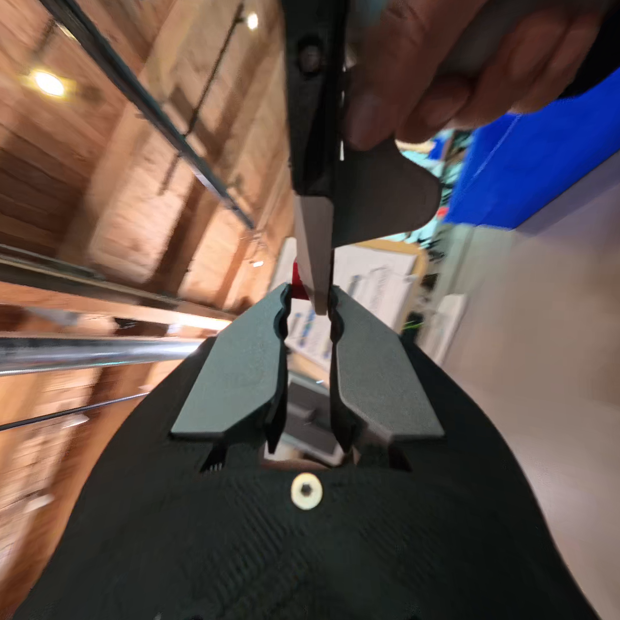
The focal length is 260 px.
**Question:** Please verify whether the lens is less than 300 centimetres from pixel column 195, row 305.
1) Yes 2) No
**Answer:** 2

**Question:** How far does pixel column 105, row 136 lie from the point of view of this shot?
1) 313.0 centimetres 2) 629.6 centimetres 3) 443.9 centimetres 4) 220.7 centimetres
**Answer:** 4

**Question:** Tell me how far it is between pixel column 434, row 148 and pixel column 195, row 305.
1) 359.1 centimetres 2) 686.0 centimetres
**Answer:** 1

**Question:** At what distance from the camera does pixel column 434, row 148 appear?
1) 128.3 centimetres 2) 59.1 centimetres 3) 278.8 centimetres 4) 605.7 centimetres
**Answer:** 3

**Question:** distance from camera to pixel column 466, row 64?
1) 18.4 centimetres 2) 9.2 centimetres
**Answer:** 2

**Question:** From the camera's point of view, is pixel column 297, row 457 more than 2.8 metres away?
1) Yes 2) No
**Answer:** 2

